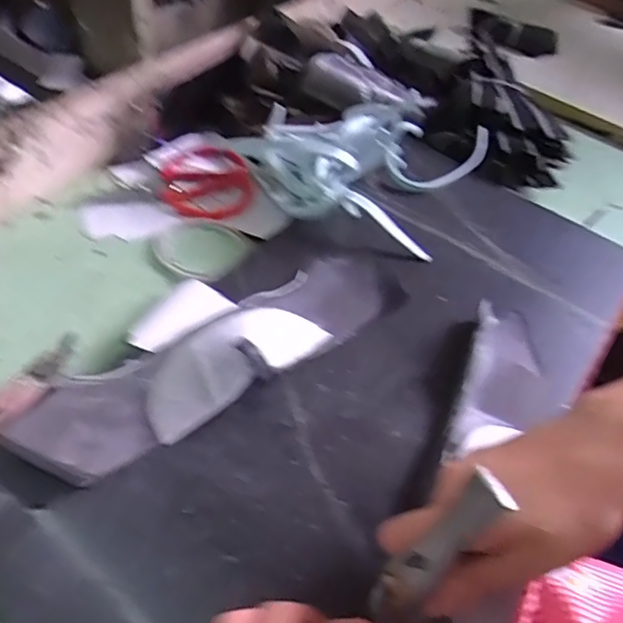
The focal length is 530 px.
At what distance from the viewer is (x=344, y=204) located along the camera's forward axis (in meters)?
0.507

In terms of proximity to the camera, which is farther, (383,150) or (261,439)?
(383,150)

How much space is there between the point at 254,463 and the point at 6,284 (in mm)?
286

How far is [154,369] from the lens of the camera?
15.65 inches

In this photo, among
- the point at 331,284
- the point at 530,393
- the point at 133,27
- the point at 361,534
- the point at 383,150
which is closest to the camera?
the point at 361,534

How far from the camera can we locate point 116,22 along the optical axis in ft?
4.937

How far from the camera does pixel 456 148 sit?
2.082 ft

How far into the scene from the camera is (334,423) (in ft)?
1.319

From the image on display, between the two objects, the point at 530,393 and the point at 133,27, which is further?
the point at 133,27

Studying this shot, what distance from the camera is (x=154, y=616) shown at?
31.2cm

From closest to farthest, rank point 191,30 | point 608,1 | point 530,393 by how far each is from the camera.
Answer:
1. point 530,393
2. point 608,1
3. point 191,30

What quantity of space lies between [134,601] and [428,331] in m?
0.297

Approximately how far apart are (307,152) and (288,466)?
31.0 centimetres

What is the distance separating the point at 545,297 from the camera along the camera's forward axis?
1.687ft

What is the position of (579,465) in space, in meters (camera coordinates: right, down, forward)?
(0.131, 0.075, 0.268)

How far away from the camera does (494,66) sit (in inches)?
26.48

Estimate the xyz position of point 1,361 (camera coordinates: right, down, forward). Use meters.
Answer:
(-0.251, 0.040, 0.426)

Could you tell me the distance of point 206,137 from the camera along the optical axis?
61.0 cm

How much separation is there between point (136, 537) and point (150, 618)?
47 mm

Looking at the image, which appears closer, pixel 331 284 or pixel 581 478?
pixel 581 478

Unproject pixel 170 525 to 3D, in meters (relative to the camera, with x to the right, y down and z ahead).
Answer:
(-0.090, 0.137, 0.344)

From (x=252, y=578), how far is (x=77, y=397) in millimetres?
171

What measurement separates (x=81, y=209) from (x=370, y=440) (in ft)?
1.212
